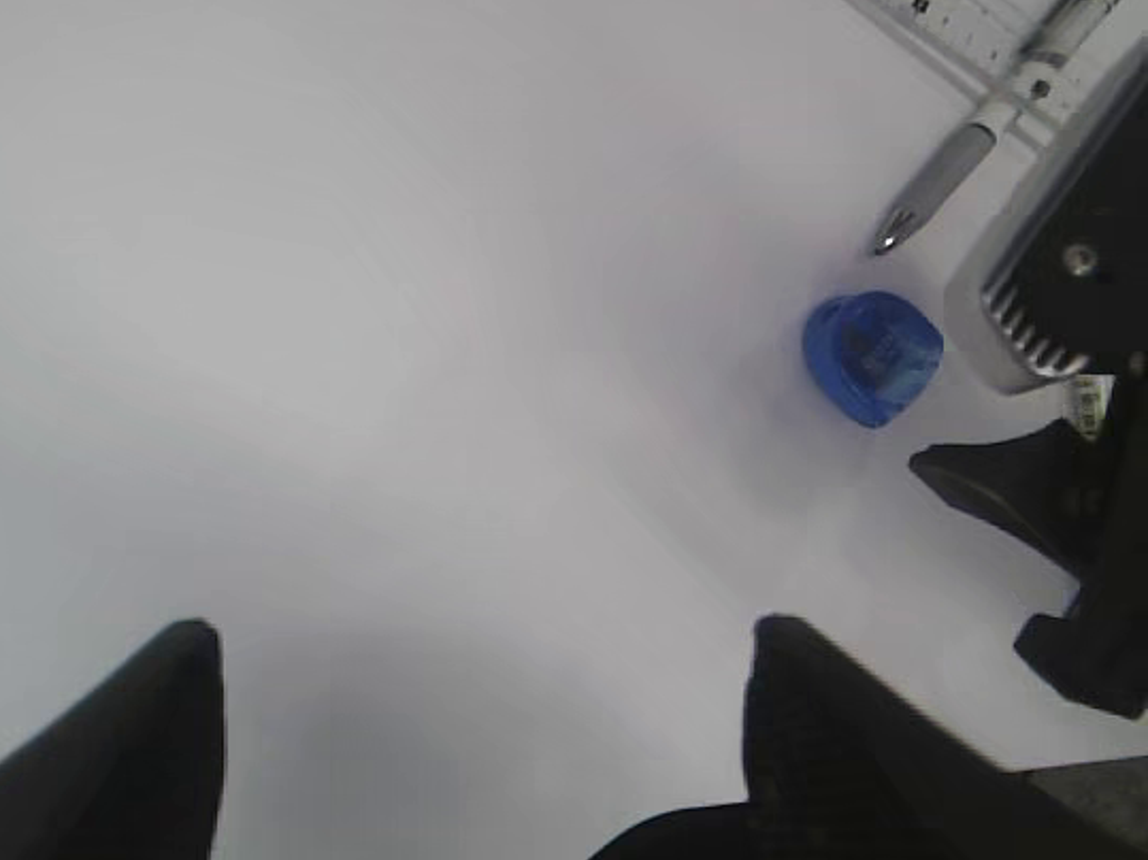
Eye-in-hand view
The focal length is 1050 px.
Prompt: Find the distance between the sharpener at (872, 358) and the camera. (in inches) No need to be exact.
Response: 13

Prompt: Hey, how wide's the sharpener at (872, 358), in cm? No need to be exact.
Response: 4

